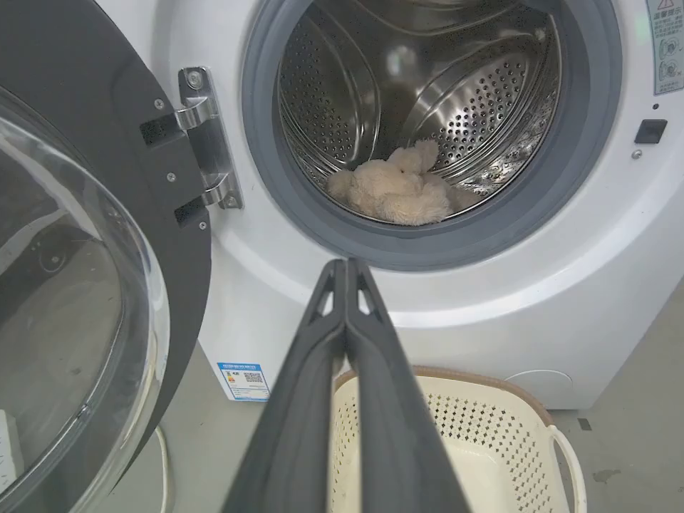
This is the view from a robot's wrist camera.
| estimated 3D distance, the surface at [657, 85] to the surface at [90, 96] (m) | 0.457 |
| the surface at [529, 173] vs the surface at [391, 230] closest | surface at [529, 173] |
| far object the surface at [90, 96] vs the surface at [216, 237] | surface at [216, 237] |
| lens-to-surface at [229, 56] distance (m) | 0.327 |
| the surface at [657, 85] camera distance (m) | 0.289 |
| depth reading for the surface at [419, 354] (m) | 0.499 |
